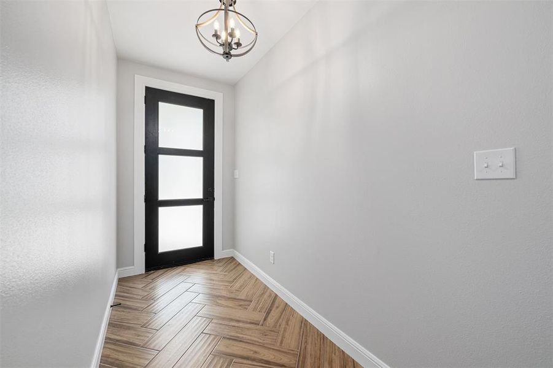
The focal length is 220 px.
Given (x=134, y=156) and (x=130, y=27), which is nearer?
(x=130, y=27)

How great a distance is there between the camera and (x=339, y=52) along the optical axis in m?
1.63

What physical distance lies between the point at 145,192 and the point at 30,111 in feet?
8.17

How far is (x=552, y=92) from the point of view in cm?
79

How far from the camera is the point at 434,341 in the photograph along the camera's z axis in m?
1.10

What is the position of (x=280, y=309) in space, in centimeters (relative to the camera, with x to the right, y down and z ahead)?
(4, 118, 209)

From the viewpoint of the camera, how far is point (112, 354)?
4.99 ft

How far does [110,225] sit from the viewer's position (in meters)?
2.08

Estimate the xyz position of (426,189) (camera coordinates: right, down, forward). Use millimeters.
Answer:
(766, 30, 1141)

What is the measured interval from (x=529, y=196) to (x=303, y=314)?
1736 millimetres

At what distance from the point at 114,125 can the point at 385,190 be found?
8.92ft

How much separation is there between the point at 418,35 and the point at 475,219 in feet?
3.16

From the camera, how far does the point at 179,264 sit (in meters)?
3.09

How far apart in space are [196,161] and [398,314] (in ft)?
9.51

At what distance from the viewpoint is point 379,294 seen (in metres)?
1.36

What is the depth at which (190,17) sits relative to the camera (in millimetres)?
2066

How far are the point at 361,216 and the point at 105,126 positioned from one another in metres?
2.13

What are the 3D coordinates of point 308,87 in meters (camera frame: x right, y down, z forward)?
(0.28, -0.84, 1.95)

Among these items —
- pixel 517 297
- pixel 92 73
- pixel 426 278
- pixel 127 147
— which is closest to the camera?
pixel 517 297

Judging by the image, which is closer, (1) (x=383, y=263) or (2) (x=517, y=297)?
(2) (x=517, y=297)

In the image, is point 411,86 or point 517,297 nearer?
point 517,297

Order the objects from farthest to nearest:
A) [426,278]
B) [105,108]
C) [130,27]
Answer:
[130,27] > [105,108] > [426,278]

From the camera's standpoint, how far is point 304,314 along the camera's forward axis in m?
1.95
